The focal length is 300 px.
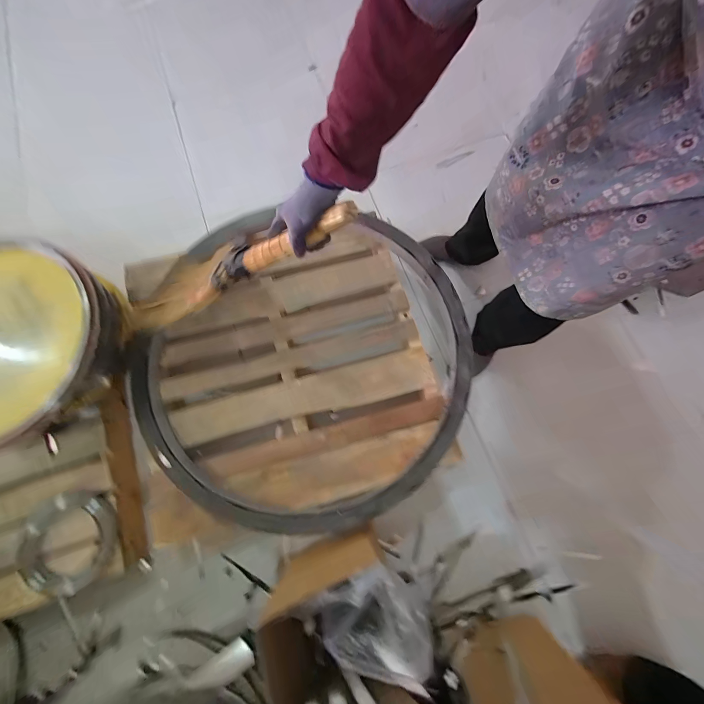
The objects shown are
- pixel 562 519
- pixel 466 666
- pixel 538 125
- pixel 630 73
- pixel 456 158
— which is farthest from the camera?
pixel 456 158

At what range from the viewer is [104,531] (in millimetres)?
729

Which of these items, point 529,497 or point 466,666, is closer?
point 466,666

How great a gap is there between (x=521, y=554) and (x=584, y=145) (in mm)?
953

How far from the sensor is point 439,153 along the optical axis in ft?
3.666

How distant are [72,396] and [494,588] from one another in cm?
113.6

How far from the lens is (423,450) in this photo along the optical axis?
2.460 feet

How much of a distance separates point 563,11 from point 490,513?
4.853 ft

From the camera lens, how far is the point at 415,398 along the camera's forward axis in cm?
81.8

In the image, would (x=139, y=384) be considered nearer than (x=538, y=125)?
No

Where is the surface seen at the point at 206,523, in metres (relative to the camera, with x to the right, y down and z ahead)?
(-0.357, 0.423, 0.728)

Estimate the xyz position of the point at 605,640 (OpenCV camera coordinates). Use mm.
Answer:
(636, 724, 743)

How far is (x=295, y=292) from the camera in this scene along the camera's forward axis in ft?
2.874

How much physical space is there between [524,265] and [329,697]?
916 millimetres

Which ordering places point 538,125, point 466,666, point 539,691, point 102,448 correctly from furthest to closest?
point 102,448 → point 466,666 → point 539,691 → point 538,125

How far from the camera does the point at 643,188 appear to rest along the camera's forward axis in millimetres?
405

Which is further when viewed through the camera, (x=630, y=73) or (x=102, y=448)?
(x=102, y=448)

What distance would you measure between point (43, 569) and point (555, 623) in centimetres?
123.9

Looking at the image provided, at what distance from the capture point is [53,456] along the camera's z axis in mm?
763

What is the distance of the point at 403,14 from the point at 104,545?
1.111 m

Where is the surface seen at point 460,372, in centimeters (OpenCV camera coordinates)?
(29.5, 5.5, 80.2)

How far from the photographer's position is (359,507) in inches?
28.01

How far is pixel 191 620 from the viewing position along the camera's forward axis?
72.7cm
